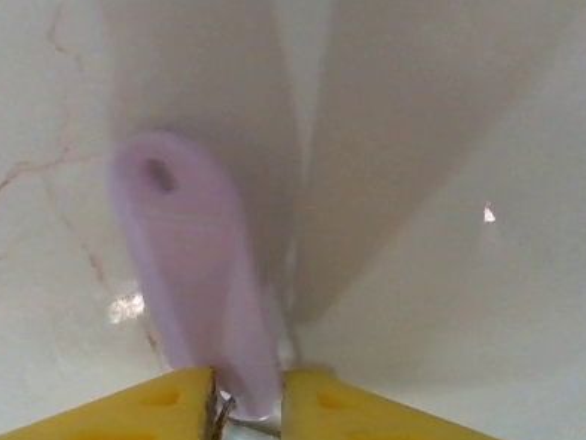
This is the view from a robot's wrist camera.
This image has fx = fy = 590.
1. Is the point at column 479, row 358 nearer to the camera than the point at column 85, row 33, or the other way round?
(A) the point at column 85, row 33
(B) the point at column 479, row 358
A
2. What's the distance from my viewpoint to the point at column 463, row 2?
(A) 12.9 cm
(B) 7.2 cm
B
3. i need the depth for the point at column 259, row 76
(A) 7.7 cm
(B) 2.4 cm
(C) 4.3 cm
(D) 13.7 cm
A
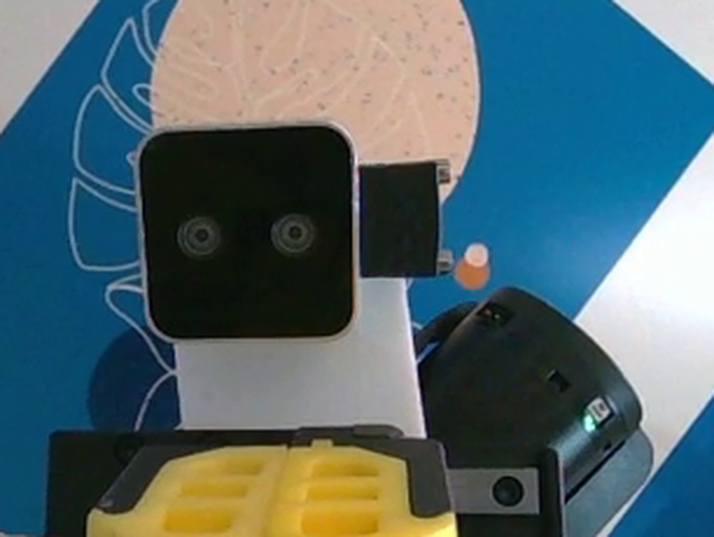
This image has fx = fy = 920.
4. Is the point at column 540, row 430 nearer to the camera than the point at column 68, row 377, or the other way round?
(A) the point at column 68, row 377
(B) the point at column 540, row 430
B
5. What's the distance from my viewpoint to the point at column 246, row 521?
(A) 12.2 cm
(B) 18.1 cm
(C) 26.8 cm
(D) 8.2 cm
A
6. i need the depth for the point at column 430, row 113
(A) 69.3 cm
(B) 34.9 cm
A
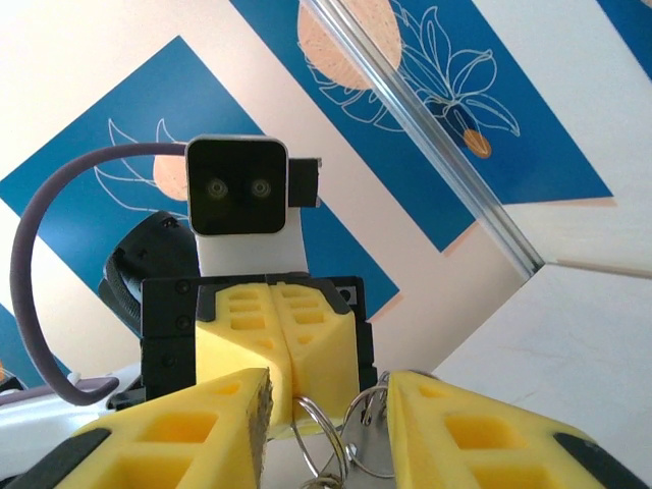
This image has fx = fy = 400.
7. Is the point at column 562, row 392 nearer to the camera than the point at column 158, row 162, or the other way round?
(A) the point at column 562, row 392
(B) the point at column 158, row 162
A
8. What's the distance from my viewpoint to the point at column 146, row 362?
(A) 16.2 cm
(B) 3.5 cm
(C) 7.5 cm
A
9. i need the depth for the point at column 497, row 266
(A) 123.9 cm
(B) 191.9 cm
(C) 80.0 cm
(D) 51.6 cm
C
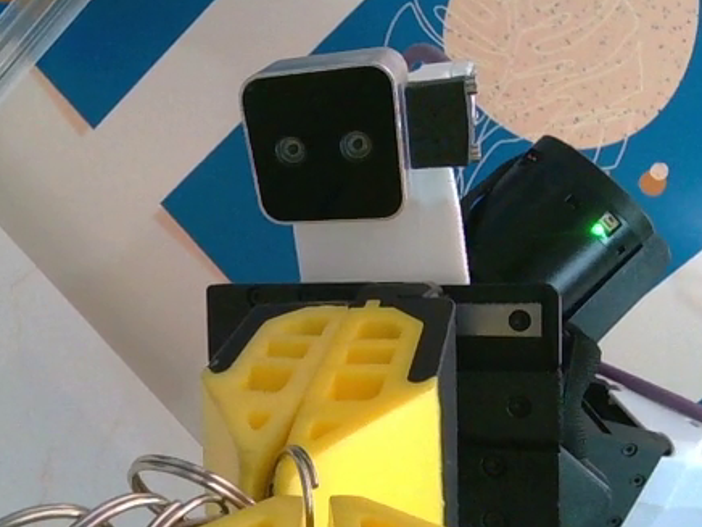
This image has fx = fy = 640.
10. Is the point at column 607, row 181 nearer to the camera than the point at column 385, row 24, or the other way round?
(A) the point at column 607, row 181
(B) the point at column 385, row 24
A
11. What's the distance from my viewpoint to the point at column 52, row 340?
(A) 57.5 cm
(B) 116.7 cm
A
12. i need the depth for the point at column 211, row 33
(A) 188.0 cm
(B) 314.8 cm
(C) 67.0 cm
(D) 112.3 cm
C
